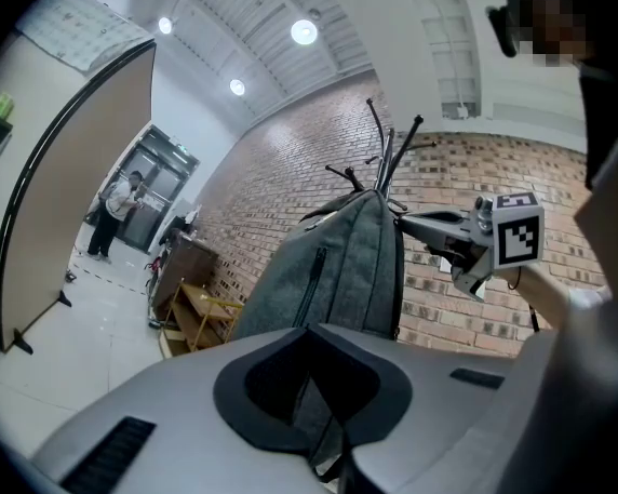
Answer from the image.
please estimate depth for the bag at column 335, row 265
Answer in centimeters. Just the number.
19.8

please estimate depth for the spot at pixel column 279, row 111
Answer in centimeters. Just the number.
351.4

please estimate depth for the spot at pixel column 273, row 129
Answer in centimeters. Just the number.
285.9

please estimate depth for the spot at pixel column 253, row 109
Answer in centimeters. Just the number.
405.3

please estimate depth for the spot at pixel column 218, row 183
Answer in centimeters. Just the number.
310.2

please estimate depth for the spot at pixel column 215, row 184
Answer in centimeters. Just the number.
324.7

